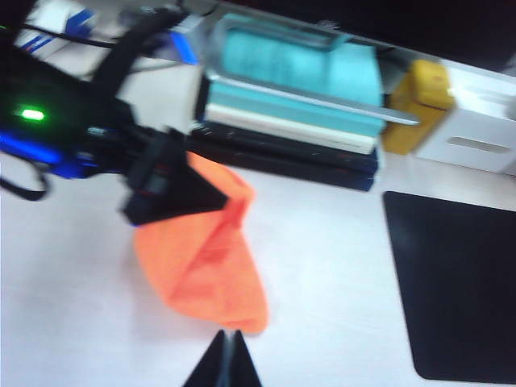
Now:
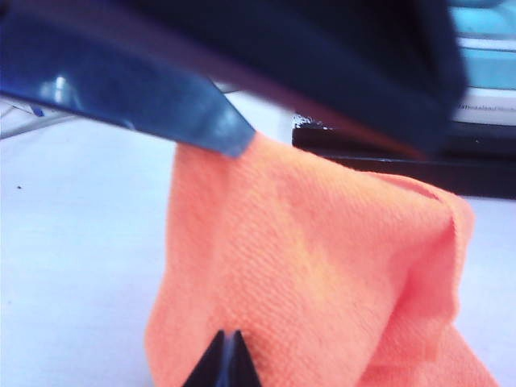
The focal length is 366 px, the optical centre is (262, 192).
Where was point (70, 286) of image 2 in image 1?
[61, 215]
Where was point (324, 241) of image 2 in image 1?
[187, 219]
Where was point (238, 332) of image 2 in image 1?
on the gripper
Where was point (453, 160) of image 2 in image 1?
[273, 158]
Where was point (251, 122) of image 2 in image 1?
[165, 104]
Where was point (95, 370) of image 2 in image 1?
[84, 256]
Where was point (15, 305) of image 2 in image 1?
[33, 224]
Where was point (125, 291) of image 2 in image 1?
[92, 219]
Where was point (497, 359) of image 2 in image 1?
[260, 256]
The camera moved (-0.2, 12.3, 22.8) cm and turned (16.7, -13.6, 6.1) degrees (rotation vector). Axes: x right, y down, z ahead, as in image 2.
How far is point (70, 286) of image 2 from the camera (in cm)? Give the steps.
In image 1: (61, 215)
Lens distortion: small
Without the rotation = (61, 215) rotated by (-16.7, 13.6, -6.1) degrees = (163, 337)
Parallax in x = 163 - 70 = 93 px
Pixels from centre = 163 - 262 = -99 px
Depth = (focal length * move right - pixels from centre * move ahead) / parallax = (366 * (-0.2) - (-99) * 22.8) / 93 = (-73.2 - (-2257.2)) / 93 = 2184 / 93 = 23.5 cm
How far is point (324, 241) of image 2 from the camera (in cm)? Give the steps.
In image 1: (187, 219)
Lens distortion: small
Without the rotation = (187, 219) rotated by (-16.7, 13.6, -6.1) degrees = (283, 334)
Parallax in y = 334 - 241 = 93 px
Pixels from centre = 334 - 192 = 142 px
Depth = (focal length * move down - pixels from centre * move ahead) / parallax = (366 * 12.3 - 142 * 22.8) / 93 = (4501.8 - 3237.6) / 93 = 1264.2 / 93 = 13.6 cm
